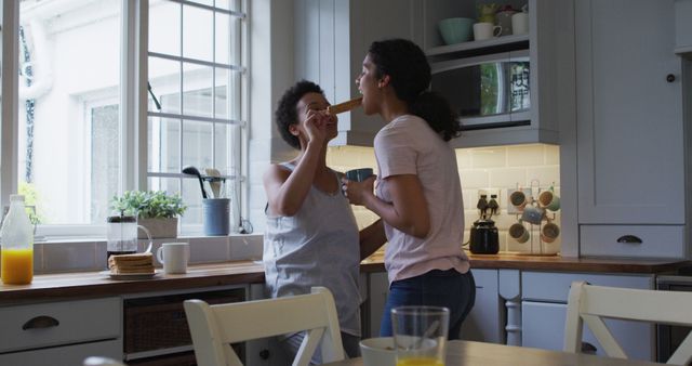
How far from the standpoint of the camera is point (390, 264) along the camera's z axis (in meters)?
2.20

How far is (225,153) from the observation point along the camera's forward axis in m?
4.01

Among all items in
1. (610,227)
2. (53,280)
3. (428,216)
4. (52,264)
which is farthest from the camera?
(610,227)

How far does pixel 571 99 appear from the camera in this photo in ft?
12.3

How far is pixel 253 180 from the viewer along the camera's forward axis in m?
4.00

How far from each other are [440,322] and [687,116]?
2.78m

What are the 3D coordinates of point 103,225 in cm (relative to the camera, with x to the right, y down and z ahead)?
(-102, 18, 344)

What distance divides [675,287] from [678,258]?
12.2 inches

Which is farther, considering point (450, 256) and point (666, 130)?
point (666, 130)

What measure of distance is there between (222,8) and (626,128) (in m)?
2.00

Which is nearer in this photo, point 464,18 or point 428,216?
point 428,216

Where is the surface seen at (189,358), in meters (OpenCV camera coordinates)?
(-0.52, 0.59, 2.75)

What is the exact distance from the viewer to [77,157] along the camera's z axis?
3393mm

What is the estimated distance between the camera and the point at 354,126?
379cm

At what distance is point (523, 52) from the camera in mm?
3805

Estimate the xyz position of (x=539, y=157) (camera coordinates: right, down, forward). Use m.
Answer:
(0.97, -0.13, 4.11)

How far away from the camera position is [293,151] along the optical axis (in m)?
3.95

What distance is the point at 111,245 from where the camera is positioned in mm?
2898

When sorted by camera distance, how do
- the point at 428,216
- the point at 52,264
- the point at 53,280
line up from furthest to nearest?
the point at 52,264, the point at 53,280, the point at 428,216

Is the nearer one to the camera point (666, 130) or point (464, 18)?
point (666, 130)

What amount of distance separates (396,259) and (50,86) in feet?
6.08

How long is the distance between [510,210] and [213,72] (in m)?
1.63

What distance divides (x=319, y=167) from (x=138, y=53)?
1281mm
